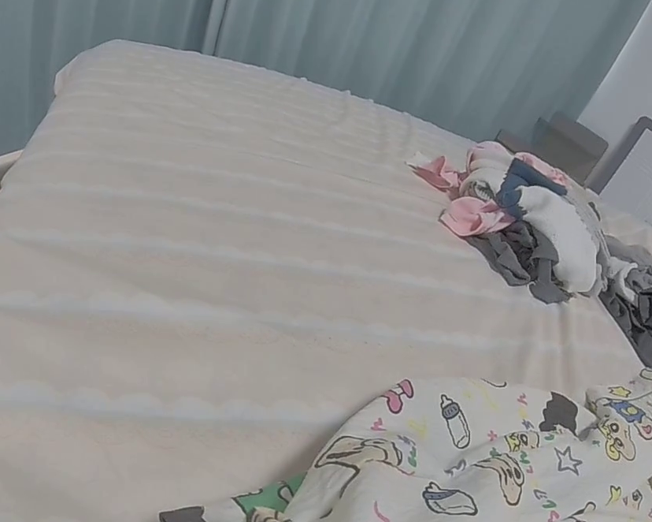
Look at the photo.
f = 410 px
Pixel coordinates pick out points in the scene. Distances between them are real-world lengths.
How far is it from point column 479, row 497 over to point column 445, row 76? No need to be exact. Somewhere around 167 centimetres.
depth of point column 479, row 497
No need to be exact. Its depth is about 17 centimetres.
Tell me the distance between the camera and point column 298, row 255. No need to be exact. I'd estimate 37 centimetres.
